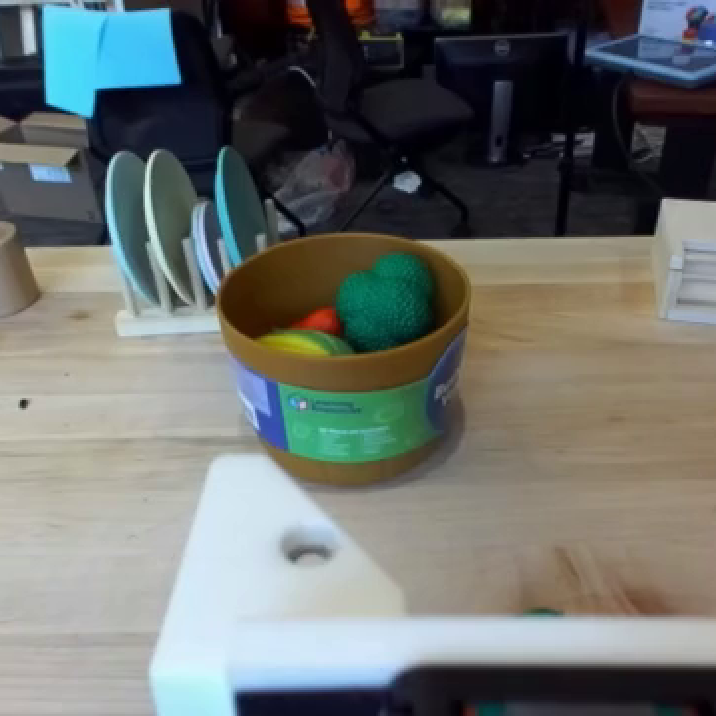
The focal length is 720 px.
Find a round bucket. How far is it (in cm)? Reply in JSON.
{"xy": [353, 414], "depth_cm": 36.3}
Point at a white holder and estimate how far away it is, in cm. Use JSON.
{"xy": [170, 319], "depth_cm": 53.7}
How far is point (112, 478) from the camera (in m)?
0.42
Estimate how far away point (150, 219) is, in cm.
48.0
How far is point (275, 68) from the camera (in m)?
2.83
